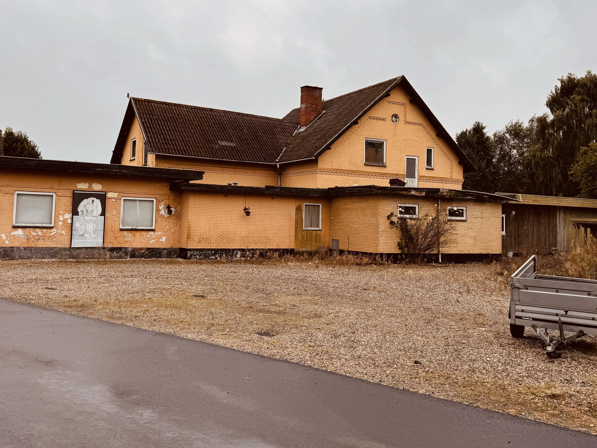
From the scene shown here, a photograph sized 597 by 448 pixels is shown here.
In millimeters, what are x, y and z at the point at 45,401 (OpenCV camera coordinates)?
(-2274, 1593, 5423)

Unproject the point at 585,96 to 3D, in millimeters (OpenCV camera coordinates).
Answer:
(20592, -9221, 44347)

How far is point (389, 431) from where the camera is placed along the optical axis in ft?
16.9

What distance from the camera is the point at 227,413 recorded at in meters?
5.38

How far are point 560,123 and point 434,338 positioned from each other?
132 ft

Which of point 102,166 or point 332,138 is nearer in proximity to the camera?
point 102,166

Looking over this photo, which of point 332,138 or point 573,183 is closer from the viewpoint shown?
point 332,138

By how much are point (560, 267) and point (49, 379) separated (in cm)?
1616

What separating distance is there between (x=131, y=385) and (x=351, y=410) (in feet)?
7.21

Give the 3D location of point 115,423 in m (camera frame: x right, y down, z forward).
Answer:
(-1.49, 1.62, 4.95)

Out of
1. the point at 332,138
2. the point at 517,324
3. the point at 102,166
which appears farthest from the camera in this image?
the point at 332,138

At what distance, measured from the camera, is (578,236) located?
30196 mm

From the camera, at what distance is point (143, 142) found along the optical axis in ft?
97.2

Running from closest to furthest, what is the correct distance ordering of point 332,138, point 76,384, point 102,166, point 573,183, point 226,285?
1. point 76,384
2. point 226,285
3. point 102,166
4. point 332,138
5. point 573,183

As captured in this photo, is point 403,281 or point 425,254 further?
point 425,254

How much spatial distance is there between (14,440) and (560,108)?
47482 millimetres

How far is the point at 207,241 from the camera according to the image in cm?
2326

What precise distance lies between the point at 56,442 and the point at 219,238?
19.0 meters

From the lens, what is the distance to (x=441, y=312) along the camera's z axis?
38.9 ft

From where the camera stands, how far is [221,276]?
1699 cm

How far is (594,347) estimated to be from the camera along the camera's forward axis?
904 cm

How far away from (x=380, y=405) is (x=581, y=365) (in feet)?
11.5

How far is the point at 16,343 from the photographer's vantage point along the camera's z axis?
7747 millimetres
